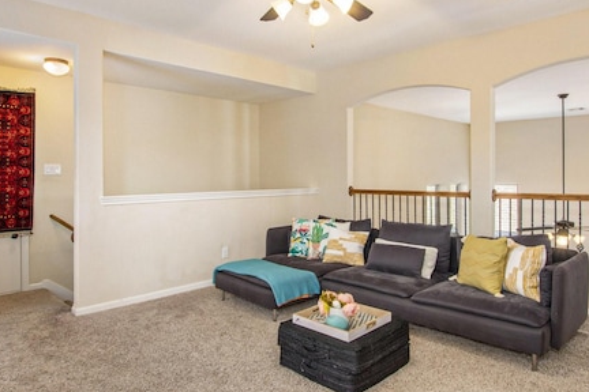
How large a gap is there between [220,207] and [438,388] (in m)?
3.38

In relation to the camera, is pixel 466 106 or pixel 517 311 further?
pixel 466 106

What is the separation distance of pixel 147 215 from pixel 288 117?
2887 millimetres

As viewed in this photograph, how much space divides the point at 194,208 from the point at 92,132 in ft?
4.72

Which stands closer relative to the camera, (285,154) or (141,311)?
(141,311)

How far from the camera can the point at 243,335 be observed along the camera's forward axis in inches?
138

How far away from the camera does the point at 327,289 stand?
13.2 ft

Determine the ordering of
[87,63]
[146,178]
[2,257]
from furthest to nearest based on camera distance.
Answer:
[146,178], [2,257], [87,63]

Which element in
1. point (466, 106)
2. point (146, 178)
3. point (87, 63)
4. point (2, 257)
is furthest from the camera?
point (466, 106)

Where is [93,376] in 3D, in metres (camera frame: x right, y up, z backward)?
(-1.33, -1.19, -2.86)

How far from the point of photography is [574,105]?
7507 mm

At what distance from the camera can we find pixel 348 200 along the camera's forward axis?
18.9 feet

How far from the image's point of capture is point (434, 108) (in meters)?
8.06

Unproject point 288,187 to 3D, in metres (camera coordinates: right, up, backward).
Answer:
(-0.09, 0.15, -6.56)

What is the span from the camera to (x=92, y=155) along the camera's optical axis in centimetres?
404

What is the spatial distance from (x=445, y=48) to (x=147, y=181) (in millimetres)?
4310

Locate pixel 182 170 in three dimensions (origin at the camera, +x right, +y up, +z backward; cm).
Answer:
(-169, 39, -626)

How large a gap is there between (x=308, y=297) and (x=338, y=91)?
304 centimetres

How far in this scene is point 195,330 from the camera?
3661mm

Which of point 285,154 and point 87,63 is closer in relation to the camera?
point 87,63

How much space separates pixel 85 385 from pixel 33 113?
361 centimetres

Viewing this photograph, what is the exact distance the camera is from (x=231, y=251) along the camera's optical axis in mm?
5376

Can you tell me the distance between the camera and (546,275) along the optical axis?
9.39ft
